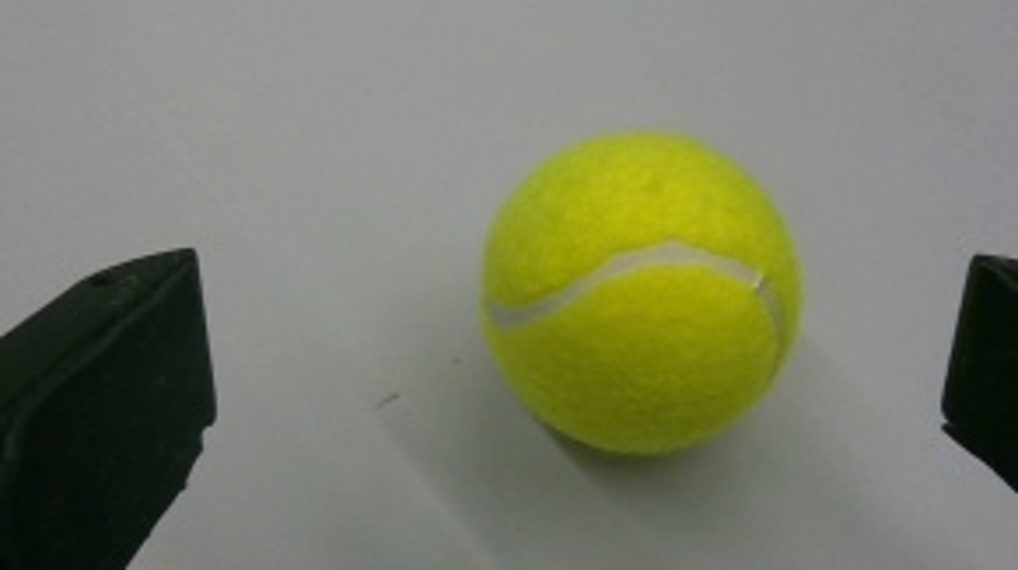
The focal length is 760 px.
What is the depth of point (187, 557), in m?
0.15
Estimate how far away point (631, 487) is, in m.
0.17
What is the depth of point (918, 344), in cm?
19.9
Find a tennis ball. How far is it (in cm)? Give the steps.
Position in the image: (641, 264)
Opposite edges: (526, 180), (751, 405)
Apparent size = √((751 - 526)² + (405 - 180)²) = 318 px
Actual size ≈ 6.0 cm
Depth = focal length × actual size / apparent size = 760 × 6.0 / 318 = 14.3 cm
